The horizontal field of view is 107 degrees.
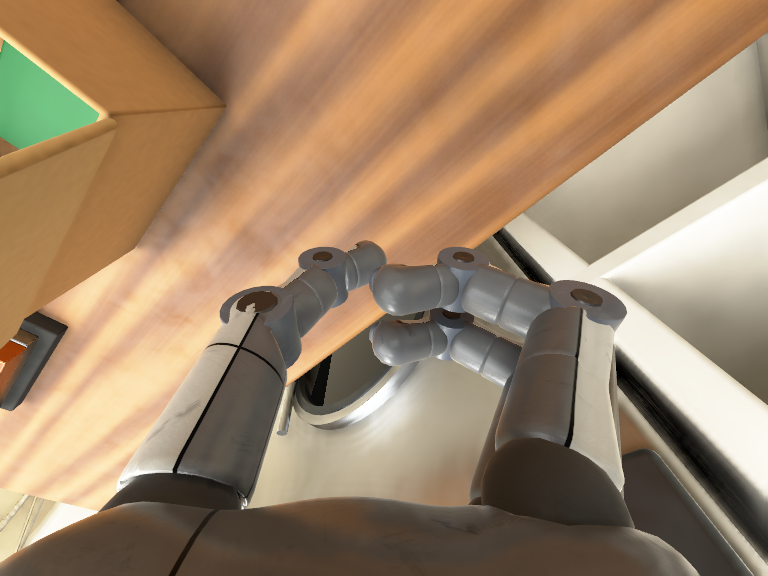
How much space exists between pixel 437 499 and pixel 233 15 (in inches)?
18.28

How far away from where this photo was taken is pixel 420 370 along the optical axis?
1.593 feet

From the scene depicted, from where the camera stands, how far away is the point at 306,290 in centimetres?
9.2

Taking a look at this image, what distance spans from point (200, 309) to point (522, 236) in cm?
51.8

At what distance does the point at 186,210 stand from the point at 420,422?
38.7 cm

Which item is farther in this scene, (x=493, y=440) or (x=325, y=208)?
(x=325, y=208)

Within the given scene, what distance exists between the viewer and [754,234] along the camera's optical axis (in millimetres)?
338

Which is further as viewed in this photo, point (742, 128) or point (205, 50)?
point (742, 128)

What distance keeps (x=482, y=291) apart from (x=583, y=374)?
0.108 feet

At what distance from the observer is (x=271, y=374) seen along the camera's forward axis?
2.64 inches

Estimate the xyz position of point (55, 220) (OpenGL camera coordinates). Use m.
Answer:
(-0.125, 0.026, -0.108)

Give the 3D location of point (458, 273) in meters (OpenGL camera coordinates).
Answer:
(0.022, 0.004, -0.085)

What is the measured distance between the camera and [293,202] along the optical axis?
0.222m

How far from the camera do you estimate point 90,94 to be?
0.101 metres

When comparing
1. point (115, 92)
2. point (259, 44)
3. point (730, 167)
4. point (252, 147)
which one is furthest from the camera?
point (730, 167)

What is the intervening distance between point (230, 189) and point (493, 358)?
219 millimetres

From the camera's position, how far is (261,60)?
0.173 metres

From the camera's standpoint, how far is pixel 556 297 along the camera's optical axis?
72mm

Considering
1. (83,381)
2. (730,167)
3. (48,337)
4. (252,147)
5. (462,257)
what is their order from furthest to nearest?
(730,167)
(83,381)
(48,337)
(252,147)
(462,257)

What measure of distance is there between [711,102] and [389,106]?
884 millimetres

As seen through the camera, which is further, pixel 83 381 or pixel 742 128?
pixel 742 128

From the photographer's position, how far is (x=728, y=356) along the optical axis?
0.461m

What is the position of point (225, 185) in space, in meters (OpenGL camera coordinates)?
(-0.119, 0.077, -0.213)
